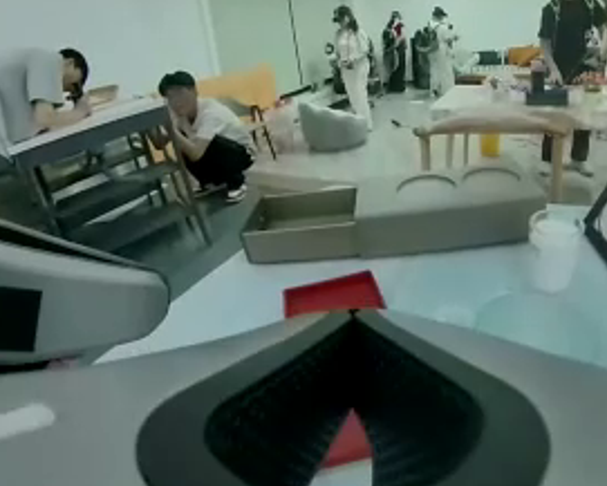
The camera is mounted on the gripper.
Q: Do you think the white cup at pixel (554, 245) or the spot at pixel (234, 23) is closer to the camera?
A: The white cup at pixel (554, 245).
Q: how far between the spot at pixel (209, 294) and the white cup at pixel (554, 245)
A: 39 centimetres.
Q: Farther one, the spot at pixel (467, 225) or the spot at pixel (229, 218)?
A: The spot at pixel (229, 218).
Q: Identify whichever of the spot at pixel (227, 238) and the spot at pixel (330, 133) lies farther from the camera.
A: The spot at pixel (330, 133).
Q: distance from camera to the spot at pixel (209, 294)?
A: 43 centimetres.
